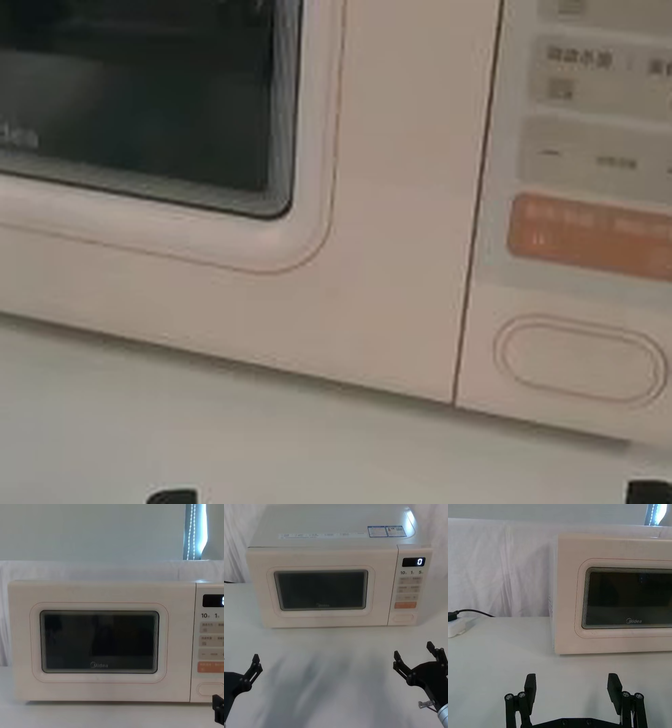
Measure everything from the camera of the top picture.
the wide cream button seen at (586, 359) span: 5.8 centimeters
